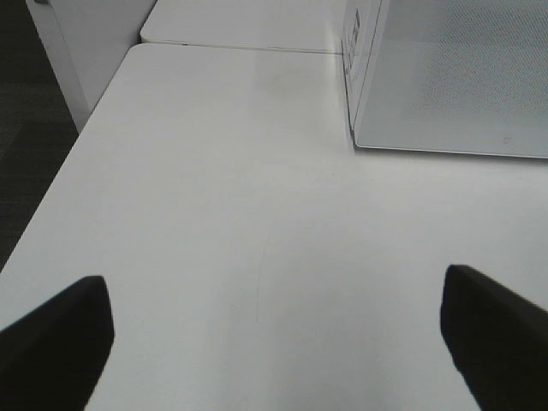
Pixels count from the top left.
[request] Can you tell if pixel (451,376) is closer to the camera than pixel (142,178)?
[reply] Yes
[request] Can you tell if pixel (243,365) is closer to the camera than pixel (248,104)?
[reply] Yes
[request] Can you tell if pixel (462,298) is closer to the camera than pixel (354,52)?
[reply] Yes
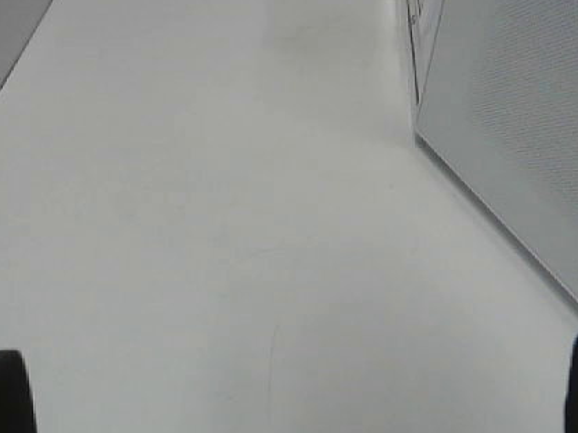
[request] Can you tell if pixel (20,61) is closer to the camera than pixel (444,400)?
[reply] No
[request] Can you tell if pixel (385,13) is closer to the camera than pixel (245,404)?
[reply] No
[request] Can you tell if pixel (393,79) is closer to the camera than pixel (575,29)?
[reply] No
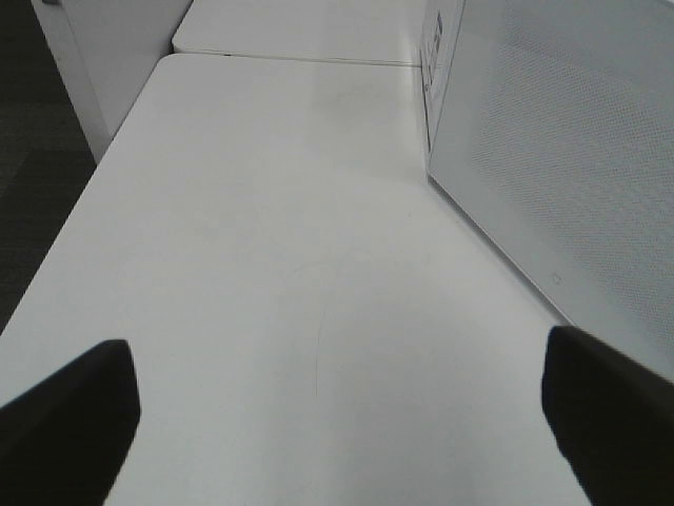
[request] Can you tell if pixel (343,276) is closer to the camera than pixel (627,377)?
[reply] No
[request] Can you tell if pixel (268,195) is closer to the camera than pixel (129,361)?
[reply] No
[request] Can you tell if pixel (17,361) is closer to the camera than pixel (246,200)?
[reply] Yes
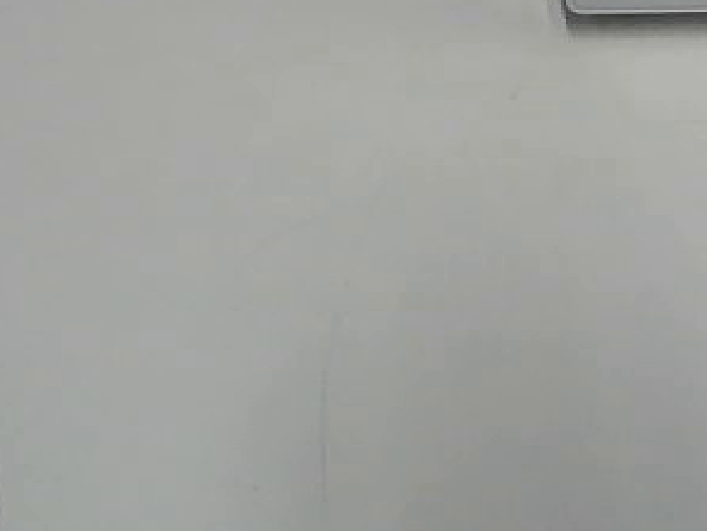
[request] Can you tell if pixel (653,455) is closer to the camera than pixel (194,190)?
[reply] Yes
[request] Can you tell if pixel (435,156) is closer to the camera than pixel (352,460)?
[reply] No
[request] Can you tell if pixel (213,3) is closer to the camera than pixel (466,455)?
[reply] No
